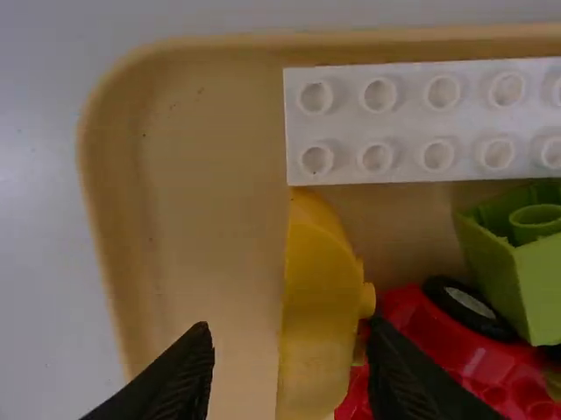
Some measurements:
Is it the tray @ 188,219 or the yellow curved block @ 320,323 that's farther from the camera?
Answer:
the tray
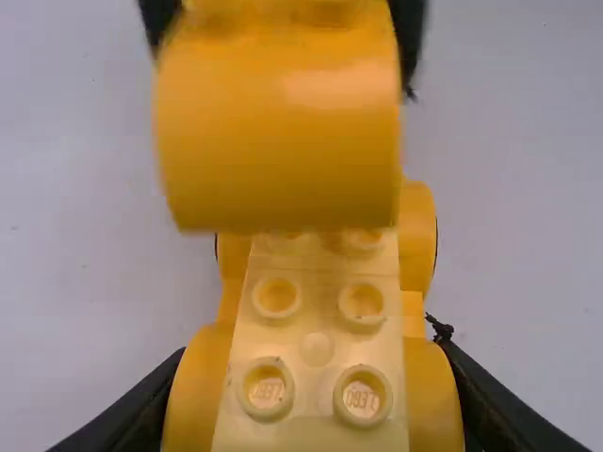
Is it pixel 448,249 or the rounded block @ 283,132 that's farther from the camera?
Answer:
pixel 448,249
